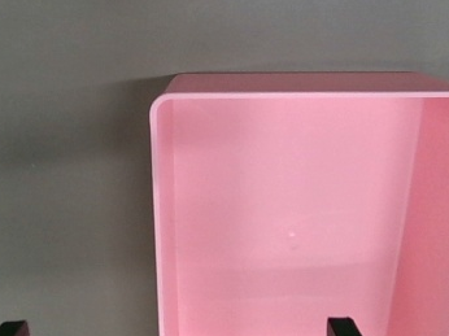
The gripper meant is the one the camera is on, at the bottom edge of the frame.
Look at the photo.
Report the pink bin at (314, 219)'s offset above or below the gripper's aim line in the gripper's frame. down by 4.7 cm
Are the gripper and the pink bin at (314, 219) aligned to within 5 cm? no
